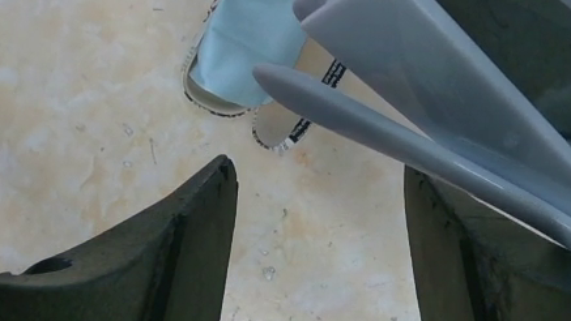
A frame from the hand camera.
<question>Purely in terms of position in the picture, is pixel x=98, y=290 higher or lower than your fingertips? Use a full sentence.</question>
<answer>In the picture, pixel x=98, y=290 appears lower than the fingertips.</answer>
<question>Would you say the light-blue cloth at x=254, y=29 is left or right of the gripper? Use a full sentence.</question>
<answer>Relative to the end effector, the light-blue cloth falls on the left.</answer>
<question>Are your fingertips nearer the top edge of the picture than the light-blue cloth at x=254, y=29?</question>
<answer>No.</answer>
